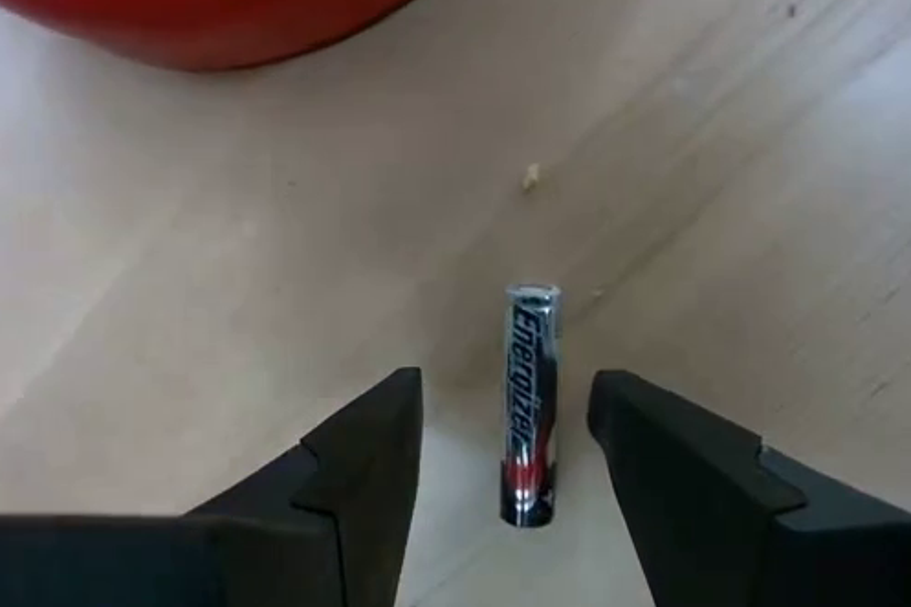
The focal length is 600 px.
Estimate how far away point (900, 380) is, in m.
0.097
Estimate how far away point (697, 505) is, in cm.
7.3
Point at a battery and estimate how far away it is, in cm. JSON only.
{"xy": [534, 299], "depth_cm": 10.5}
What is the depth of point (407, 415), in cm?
8.6
